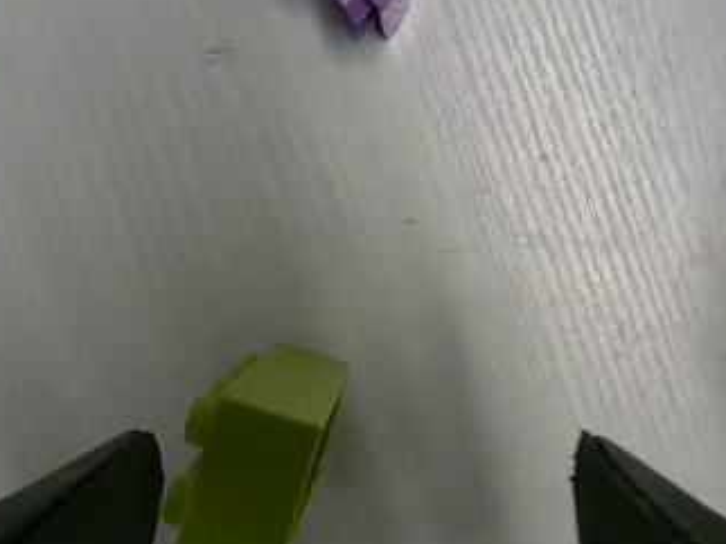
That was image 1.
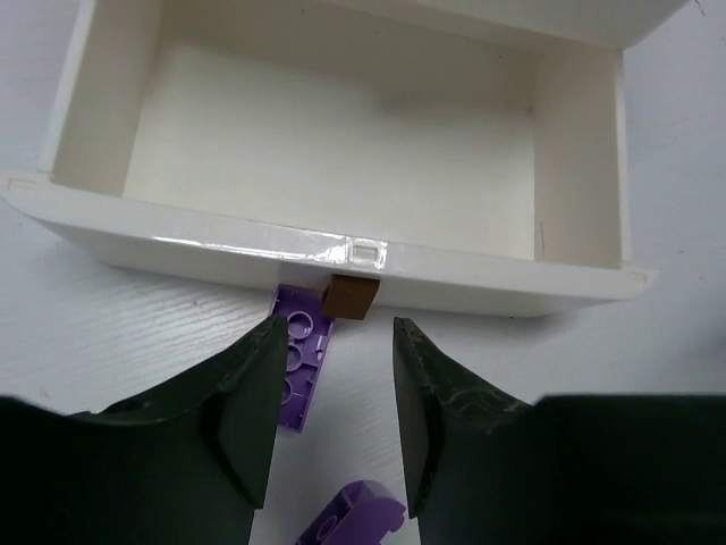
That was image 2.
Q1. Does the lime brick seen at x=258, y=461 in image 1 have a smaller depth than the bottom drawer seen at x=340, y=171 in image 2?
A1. Yes.

